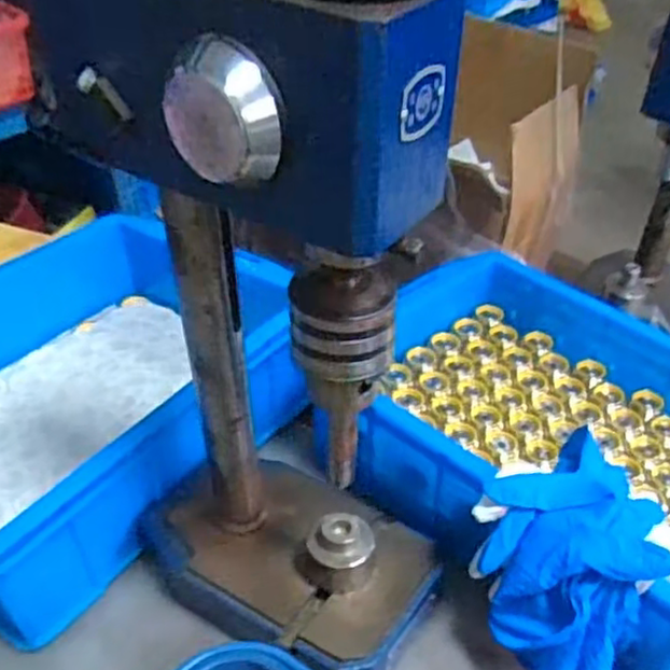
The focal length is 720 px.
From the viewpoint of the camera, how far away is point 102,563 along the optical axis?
0.490 m

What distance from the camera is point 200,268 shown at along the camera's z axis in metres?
0.375

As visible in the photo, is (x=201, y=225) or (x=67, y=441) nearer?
(x=201, y=225)

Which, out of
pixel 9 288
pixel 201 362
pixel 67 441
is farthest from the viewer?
pixel 9 288

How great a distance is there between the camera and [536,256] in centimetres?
79.8

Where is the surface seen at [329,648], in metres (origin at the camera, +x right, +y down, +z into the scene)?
(-0.004, 0.197, 0.420)

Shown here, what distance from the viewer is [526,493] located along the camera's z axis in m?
0.413

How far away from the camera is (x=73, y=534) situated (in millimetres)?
455

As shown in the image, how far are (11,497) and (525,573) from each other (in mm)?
370

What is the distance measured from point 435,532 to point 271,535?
12.3cm

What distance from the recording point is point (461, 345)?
63.6 centimetres

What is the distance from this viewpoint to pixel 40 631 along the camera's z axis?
45.9 cm

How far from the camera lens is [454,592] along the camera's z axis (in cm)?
48.8

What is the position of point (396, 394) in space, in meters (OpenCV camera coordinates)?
(0.052, 0.052, 0.580)

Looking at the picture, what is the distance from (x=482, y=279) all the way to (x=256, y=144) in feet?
1.388

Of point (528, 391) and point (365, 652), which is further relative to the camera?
point (528, 391)

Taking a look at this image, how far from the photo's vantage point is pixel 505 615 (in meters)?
0.418

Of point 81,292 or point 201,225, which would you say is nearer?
point 201,225

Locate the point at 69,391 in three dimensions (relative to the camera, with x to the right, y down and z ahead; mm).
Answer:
(-217, 54, 621)

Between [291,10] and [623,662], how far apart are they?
395 mm

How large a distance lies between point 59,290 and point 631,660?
55.7cm

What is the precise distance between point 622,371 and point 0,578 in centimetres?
49.3

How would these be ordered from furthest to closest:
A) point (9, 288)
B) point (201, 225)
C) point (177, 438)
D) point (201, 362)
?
1. point (9, 288)
2. point (177, 438)
3. point (201, 362)
4. point (201, 225)
